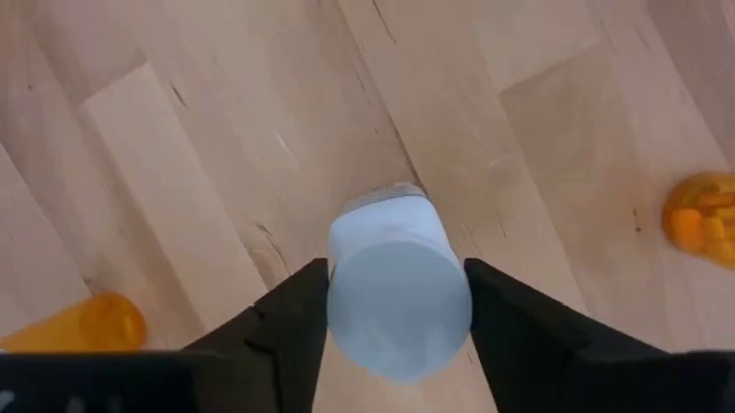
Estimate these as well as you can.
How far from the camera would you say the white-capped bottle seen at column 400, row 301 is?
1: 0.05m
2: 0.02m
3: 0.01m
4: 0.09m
4
